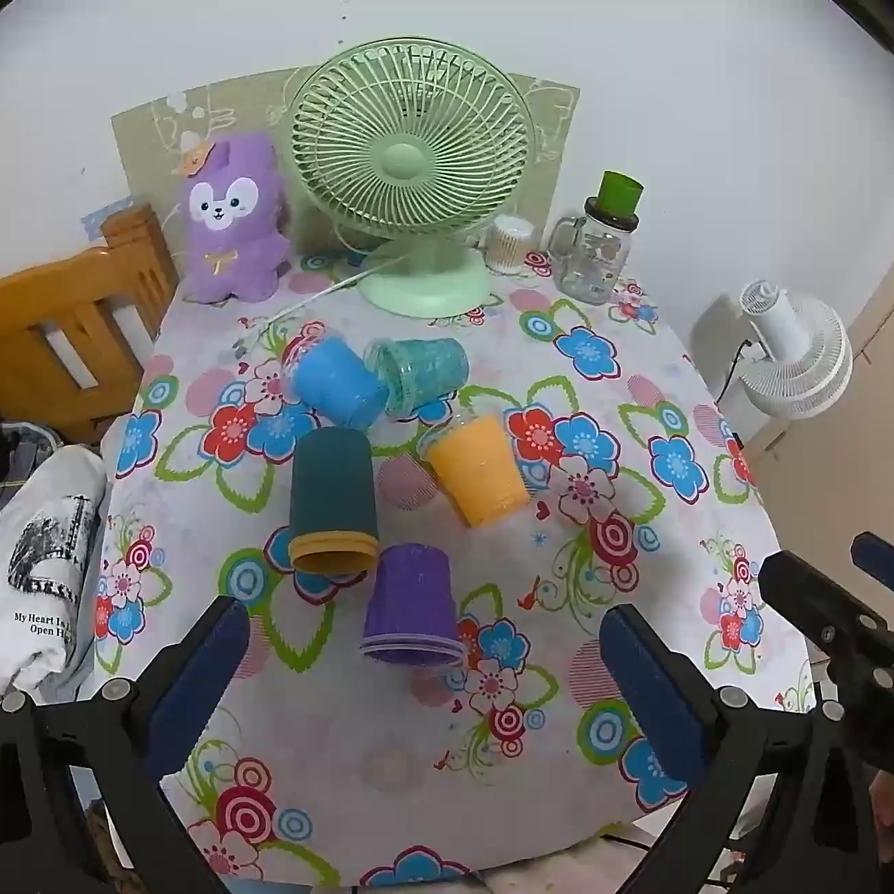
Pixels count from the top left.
Q: What's the span of the blue plastic cup near x=327, y=376 along its longest direction in meters? Round it. Return JSON.
A: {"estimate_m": 0.09}
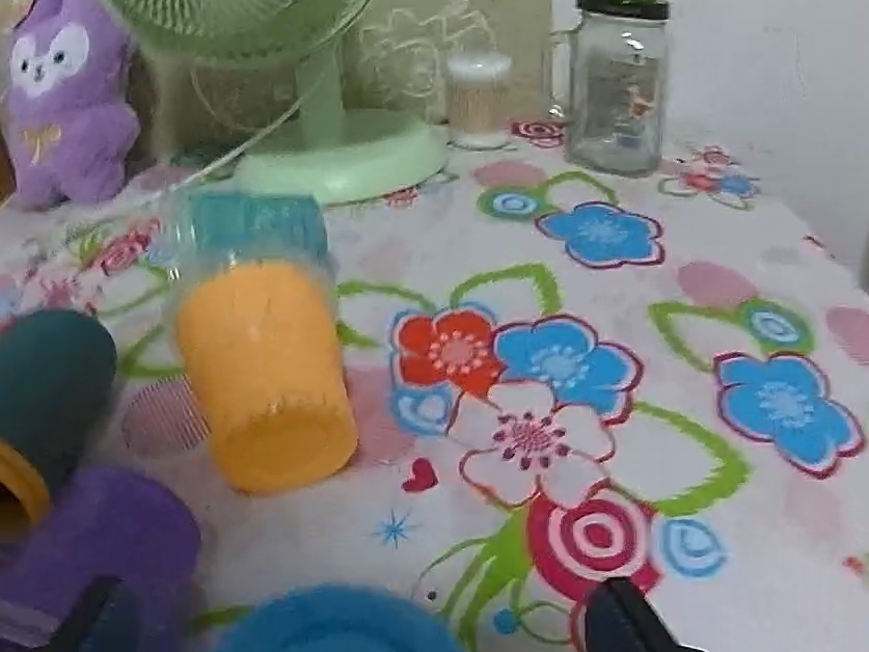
Q: What's the span of the orange cup near x=259, y=346 along its longest direction in meters? Round it. Return JSON.
A: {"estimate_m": 0.09}
